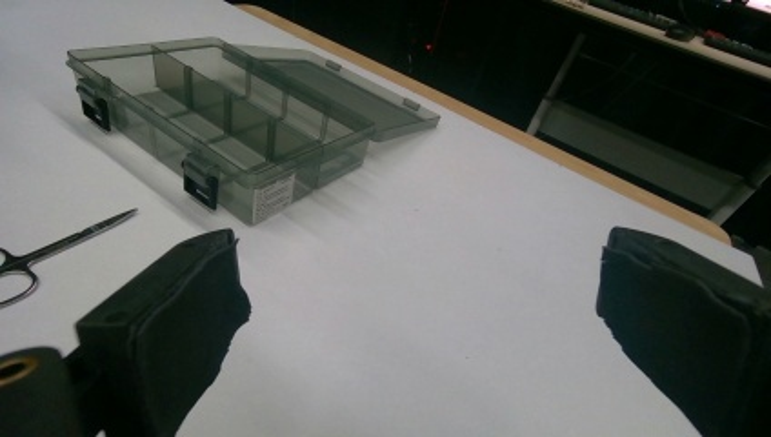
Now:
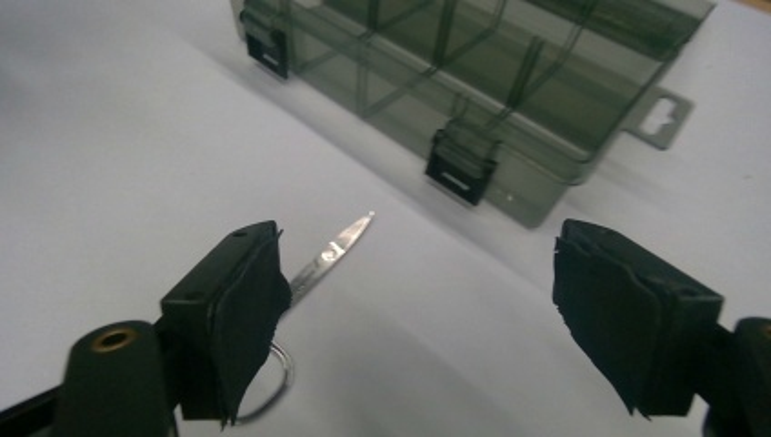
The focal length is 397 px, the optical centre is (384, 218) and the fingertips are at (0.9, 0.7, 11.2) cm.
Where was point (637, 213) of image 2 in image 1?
[330, 222]
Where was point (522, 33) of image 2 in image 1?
[302, 118]
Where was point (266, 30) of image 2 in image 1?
[92, 97]
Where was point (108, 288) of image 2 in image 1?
out of view
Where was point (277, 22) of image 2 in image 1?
[100, 93]
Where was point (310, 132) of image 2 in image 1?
[115, 164]
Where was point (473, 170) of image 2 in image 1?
[203, 182]
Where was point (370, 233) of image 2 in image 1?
[133, 220]
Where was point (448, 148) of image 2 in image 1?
[189, 170]
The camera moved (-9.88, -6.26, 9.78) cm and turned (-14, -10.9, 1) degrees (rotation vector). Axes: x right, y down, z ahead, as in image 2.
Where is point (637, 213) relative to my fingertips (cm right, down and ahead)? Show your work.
Same point in image 1: (330, 222)
Lens distortion: small
With the camera's turn undone = (330, 222) rotated by (14, 10.9, -1) degrees = (405, 124)
Shift in x = 405 − 637 = -232 px
Pixels from centre = 405 − 384 = 21 px
Depth = (focal length × move right − pixels from centre × move ahead) ÷ shift = (397 × (-9.88) − 21 × 9.78) ÷ (-232) = (-3922.36 − 205.38) ÷ (-232) = -4127.74 ÷ (-232) = 17.8 cm
Right of the camera = (x − centre x) × depth ÷ focal length = (637 − 384) × 17.8 ÷ 397 = 11.3 cm
Down from the camera = (y − centre y) × depth ÷ focal length = (213 − 218) × 17.8 ÷ 397 = -0.2 cm
Offset = (right, down, depth) − fingertips = (11.3, -0.2, 17.8) − (0.9, 0.7, 11.2) = (10.4, -0.9, 6.6) cm
Between the fingers? no
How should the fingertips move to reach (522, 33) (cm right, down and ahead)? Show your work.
Same point in image 1: (302, 118)
Lens distortion: small
With the camera's turn undone = (302, 118) rotated by (14, 10.9, -1) degrees = (372, 10)
Shift in x = 372 − 522 = -150 px
Pixels from centre = 372 − 384 = -12 px
Depth = (focal length × move right − pixels from centre × move ahead) ÷ shift = (397 × (-9.88) − (-12) × 9.78) ÷ (-150) = (-3922.36 − (-117.36)) ÷ (-150) = -3805 ÷ (-150) = 25.4 cm
Right of the camera ≈ 8.9 cm
Down from the camera ≈ -11.9 cm
Offset = (right, down, depth) − fingertips = (8.9, -11.9, 25.4) − (0.9, 0.7, 11.2) = (8.0, -12.6, 14.2) cm
Between the fingers? no
